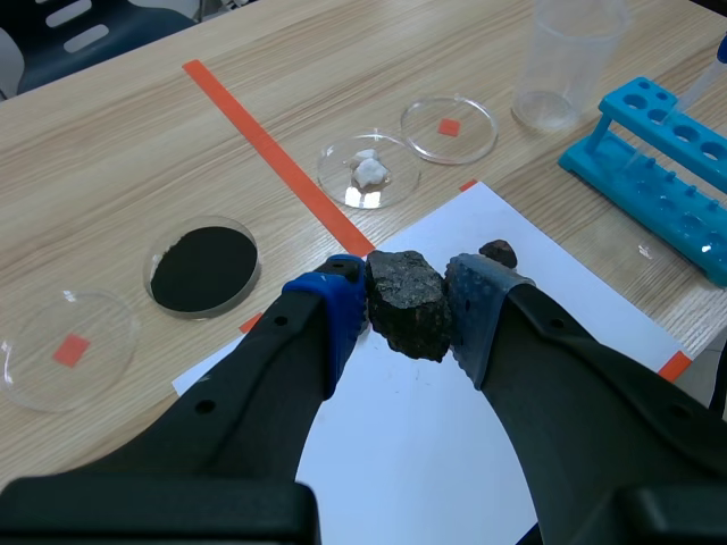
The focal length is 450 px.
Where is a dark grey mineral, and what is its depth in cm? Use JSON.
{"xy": [410, 312], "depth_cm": 12.3}
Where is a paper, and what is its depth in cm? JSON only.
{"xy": [410, 460], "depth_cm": 27.3}
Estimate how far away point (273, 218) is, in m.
0.371
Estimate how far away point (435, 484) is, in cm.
26.6
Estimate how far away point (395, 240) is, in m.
0.359
